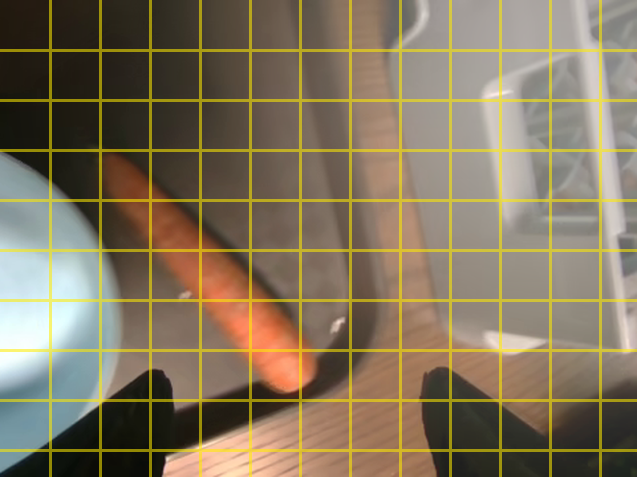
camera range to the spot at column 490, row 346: 23.0 cm.
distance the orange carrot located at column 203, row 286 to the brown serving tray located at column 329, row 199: 7.9 cm.
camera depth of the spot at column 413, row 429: 24.8 cm.
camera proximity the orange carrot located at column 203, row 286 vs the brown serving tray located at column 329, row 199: The orange carrot.
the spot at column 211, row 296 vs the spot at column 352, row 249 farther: The spot at column 352, row 249.
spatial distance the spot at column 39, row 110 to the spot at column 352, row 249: 15.1 cm.
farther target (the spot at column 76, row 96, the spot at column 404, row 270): The spot at column 404, row 270.
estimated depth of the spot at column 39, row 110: 16.6 cm.
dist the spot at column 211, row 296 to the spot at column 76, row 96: 10.0 cm.
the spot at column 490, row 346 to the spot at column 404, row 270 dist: 5.9 cm.
